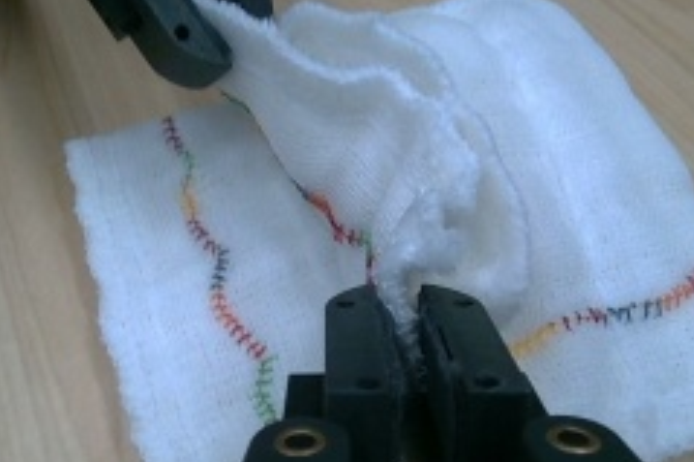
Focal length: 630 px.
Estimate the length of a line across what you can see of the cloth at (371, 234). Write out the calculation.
Physical size ≈ 14.1 cm
Edge pixels: (94, 274), (692, 188)
Apparent size = sqrt((692 - 94)^2 + (274 - 188)^2) = 604 px
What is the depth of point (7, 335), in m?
0.154
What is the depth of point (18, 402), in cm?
14.6
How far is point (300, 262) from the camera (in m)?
0.148
